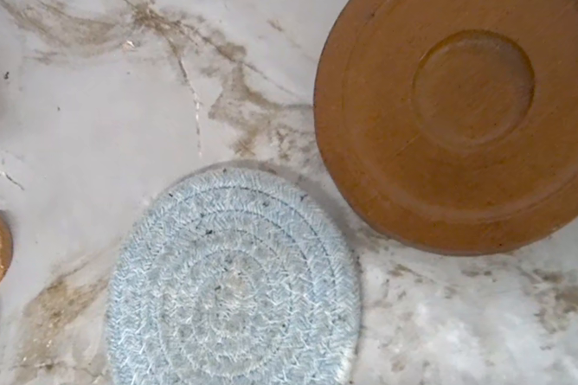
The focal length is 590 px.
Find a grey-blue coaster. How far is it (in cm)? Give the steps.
Position in the image: (232, 316)
Edge pixels: (108, 299), (359, 338)
Apparent span = sqrt((359 - 108)**2 + (338 - 299)**2) = 254 px
True span ~ 10.1 cm
Distance from the camera = focal length * true span / apparent span = 590 * 10.1 / 254 = 23.5 cm
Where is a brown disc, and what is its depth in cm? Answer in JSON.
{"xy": [483, 86], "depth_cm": 20.4}
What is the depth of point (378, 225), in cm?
20.5
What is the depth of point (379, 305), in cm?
21.3
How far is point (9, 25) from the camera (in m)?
0.28
